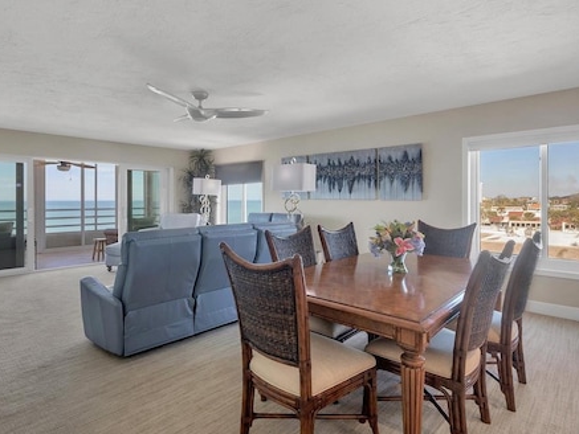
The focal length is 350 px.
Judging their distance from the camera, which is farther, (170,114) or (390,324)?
(170,114)

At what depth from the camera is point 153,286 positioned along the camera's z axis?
2.79 meters

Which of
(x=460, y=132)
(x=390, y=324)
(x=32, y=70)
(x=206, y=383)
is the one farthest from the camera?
(x=460, y=132)

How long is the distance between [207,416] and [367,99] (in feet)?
11.3

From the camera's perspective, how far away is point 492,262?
66.0 inches

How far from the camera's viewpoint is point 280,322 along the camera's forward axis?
154 centimetres

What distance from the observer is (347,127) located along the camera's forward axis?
5532 mm

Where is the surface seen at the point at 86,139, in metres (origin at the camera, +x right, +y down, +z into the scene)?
(-3.77, -1.45, 6.33)

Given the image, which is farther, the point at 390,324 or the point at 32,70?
the point at 32,70

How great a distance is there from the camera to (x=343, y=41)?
2.49 m

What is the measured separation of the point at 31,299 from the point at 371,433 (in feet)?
14.3

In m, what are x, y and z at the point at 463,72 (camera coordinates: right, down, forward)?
(1.56, -1.31, 3.13)

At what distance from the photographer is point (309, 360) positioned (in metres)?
1.53

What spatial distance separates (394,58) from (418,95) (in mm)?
1198

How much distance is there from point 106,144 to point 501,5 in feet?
21.8

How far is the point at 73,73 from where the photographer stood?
119 inches

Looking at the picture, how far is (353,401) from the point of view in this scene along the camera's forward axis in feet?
7.47

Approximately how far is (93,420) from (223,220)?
19.5 feet

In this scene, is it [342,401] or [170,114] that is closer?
[342,401]

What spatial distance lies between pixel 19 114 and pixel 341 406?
5.17 metres

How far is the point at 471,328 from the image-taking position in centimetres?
170

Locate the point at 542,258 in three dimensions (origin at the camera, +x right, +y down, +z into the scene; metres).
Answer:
(2.80, 0.45, 4.01)

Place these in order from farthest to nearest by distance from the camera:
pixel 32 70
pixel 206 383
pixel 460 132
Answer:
pixel 460 132 > pixel 32 70 > pixel 206 383
